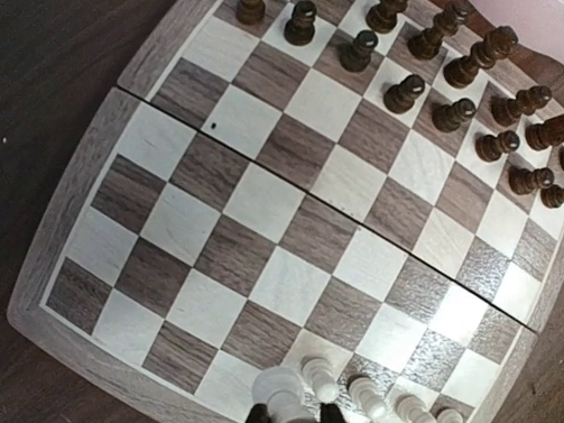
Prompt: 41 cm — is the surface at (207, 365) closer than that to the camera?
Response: yes

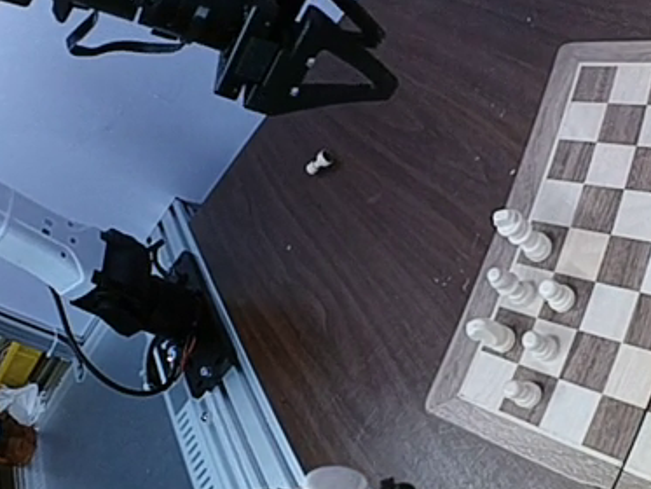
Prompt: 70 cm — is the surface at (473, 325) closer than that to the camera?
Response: yes

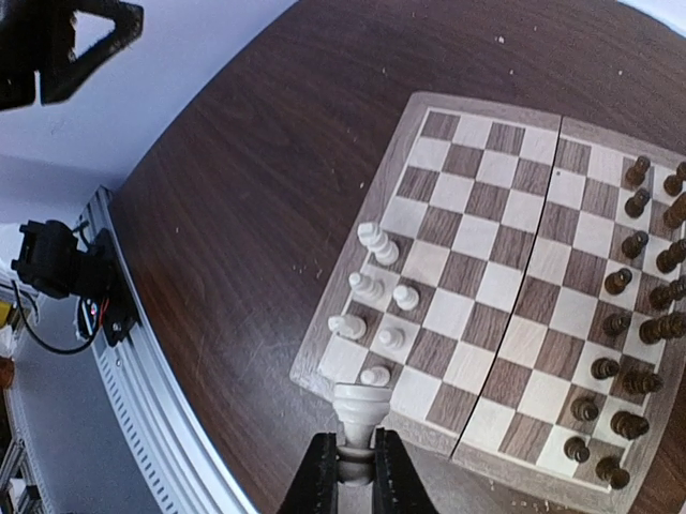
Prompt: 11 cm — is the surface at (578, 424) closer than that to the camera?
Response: no

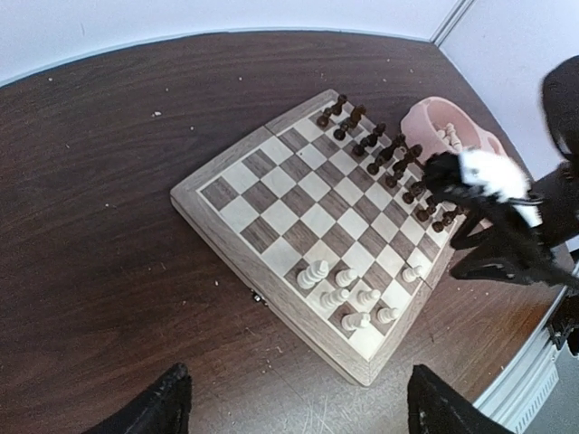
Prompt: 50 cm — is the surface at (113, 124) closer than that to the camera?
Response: yes

